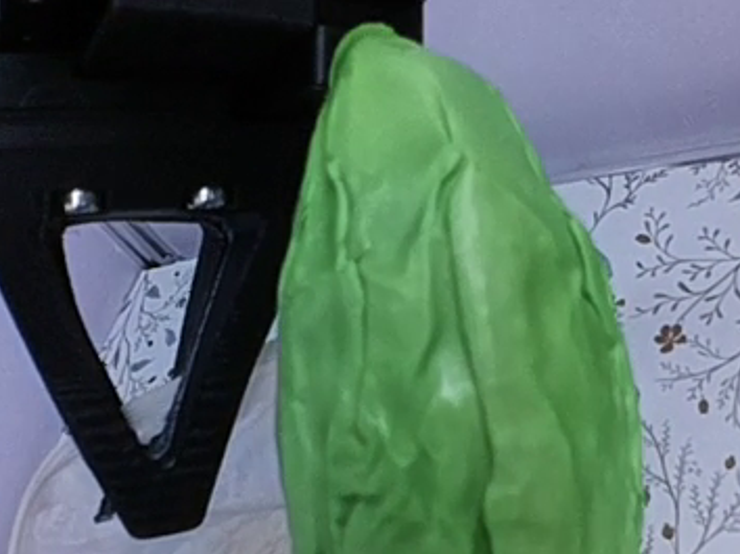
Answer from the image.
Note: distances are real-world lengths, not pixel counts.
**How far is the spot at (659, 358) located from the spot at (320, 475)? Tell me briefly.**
~13.6 inches

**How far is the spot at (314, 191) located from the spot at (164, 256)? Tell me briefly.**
~30.4 inches

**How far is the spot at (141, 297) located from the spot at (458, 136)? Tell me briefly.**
~27.8 inches

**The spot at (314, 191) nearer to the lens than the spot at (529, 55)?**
Yes

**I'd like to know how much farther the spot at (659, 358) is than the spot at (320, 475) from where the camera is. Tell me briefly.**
Roughly 11.9 inches farther from the camera.

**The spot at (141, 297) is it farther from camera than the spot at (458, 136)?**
Yes

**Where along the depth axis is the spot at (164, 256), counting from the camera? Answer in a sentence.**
The depth is 31.9 inches.

